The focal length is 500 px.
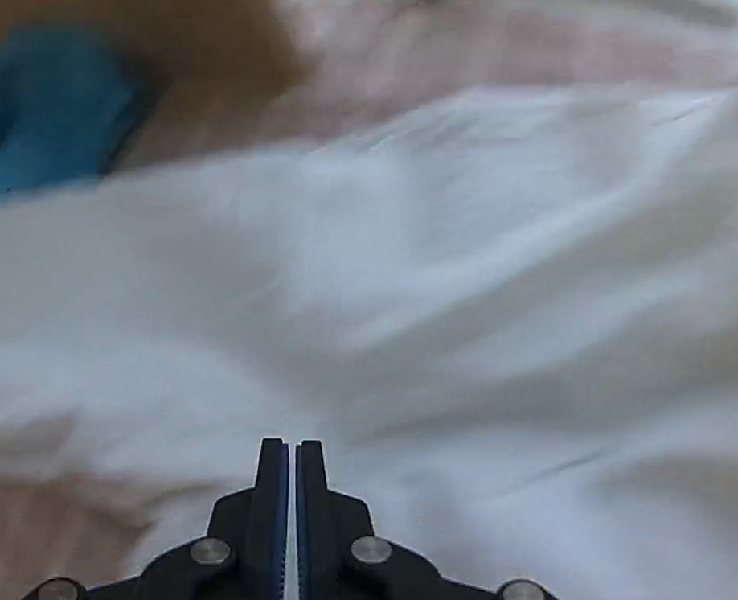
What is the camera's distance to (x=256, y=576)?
7.0 centimetres

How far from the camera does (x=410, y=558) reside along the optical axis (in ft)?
0.241

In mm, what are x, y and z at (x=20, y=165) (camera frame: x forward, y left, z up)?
(256, 221, 92)

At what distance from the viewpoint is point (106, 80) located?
0.259 m

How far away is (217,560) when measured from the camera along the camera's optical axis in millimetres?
69

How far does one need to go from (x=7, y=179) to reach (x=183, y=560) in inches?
11.66

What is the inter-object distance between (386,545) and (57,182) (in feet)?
0.964

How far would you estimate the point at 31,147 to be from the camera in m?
0.261

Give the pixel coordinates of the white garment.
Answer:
(451, 269)

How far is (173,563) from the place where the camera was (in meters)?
0.066

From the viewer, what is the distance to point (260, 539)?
79 millimetres

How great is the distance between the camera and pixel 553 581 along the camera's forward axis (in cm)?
11.4

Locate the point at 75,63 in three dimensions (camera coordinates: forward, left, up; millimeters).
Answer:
(250, 179, 155)
